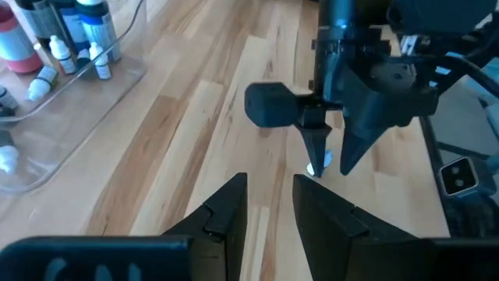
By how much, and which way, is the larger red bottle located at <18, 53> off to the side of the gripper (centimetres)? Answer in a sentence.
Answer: Lining my fingers up with the larger red bottle located at <18, 53> takes a sideways move of 28.5 centimetres to the left.
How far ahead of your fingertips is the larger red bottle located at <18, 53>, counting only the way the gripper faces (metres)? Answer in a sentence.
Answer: Depth-wise, along the approach, the larger red bottle located at <18, 53> lies in front of the fingers by 0.215 metres.
